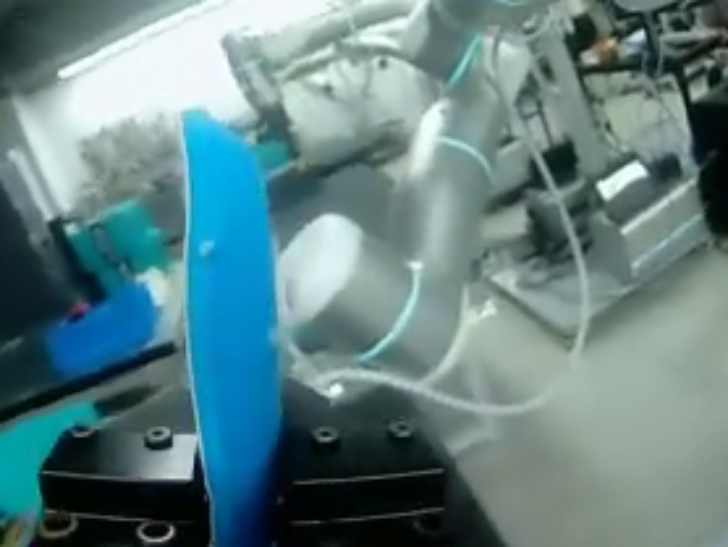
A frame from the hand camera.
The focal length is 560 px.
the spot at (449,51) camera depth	0.51 m
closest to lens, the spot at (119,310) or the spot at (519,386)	the spot at (119,310)
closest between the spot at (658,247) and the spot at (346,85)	the spot at (658,247)
